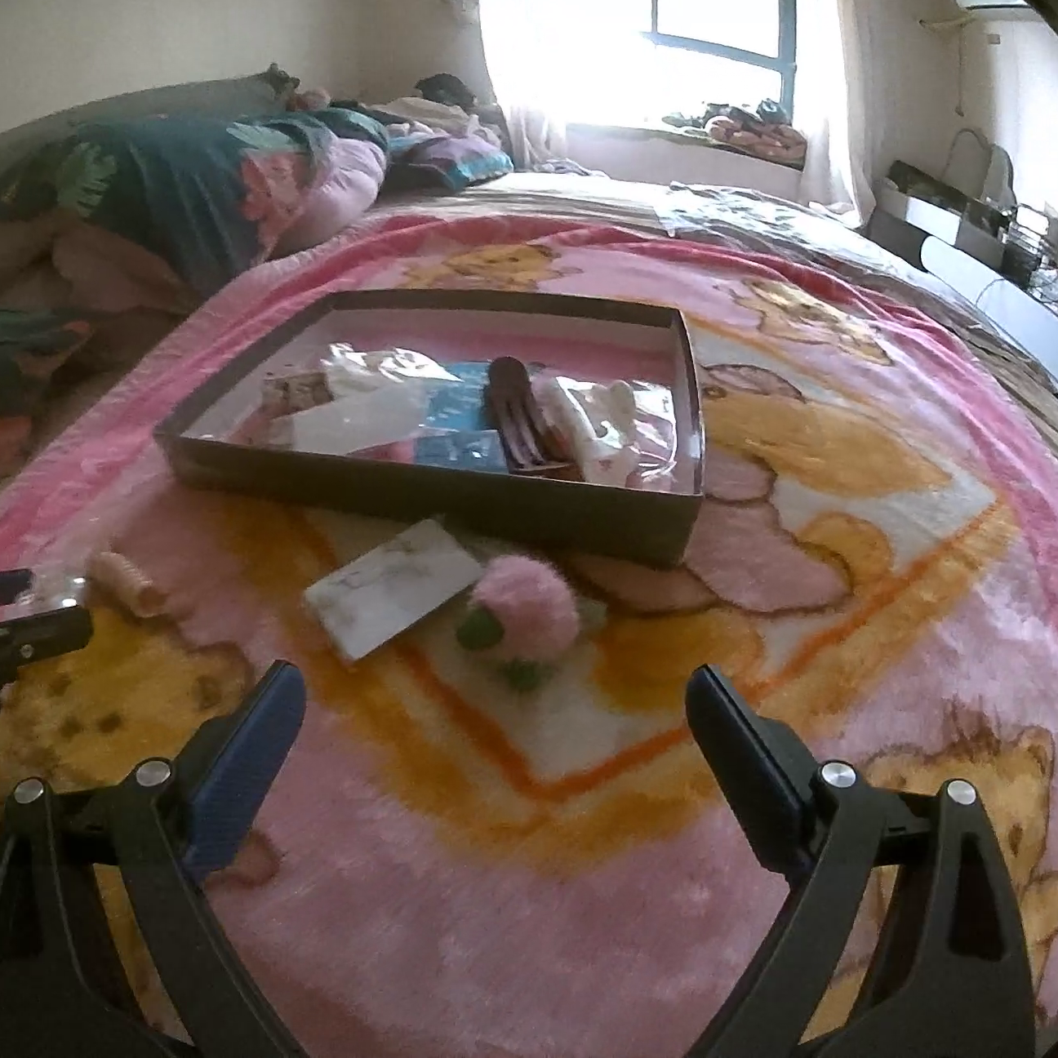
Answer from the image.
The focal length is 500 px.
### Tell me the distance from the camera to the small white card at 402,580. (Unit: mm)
approx. 194 millimeters

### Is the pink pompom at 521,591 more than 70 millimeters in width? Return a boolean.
false

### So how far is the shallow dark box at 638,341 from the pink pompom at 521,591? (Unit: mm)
approx. 271 millimeters

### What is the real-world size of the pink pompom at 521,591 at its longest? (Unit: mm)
approx. 38 millimeters

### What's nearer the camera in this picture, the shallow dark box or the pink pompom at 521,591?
the pink pompom

